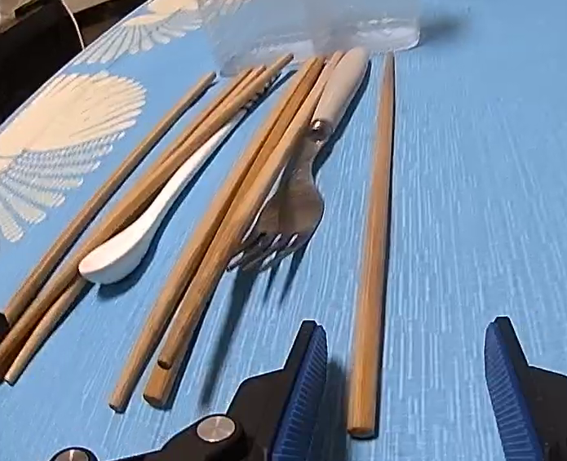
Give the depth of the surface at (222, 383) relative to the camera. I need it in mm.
137 mm
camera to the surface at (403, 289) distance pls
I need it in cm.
14.7 cm
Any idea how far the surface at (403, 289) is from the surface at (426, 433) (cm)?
4.9 cm
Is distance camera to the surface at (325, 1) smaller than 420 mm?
yes
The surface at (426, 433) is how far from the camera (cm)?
11.0 cm
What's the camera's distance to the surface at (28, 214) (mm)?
262 mm
